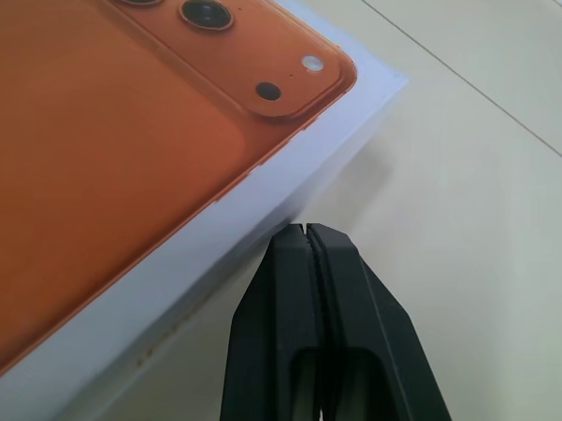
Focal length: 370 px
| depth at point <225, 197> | 7.9 centimeters |
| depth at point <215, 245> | 7.3 centimeters |
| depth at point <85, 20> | 9.6 centimeters |
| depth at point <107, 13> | 9.9 centimeters |
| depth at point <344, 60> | 10.9 centimeters |
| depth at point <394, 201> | 14.9 centimeters |
